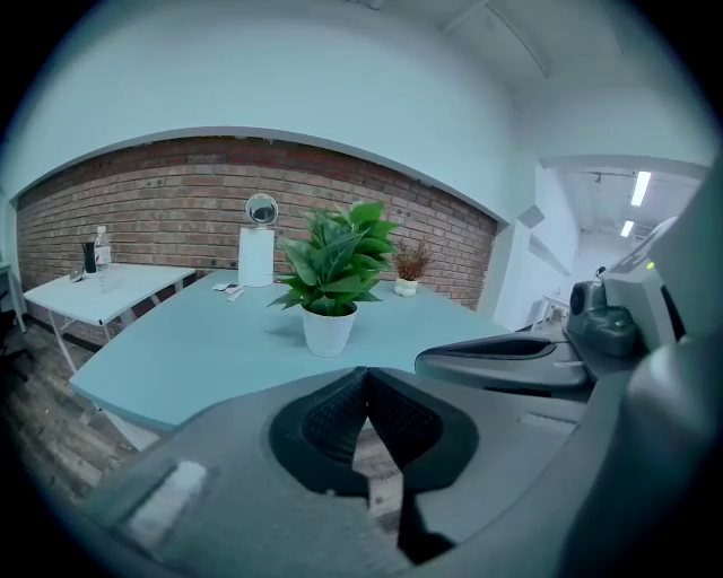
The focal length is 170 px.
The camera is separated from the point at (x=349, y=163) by 76.5 cm.
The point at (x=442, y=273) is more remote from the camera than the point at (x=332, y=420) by 111.6 cm.
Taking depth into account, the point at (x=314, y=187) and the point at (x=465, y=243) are 113.9 cm apart.
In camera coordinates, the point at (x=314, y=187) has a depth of 75.3 cm.
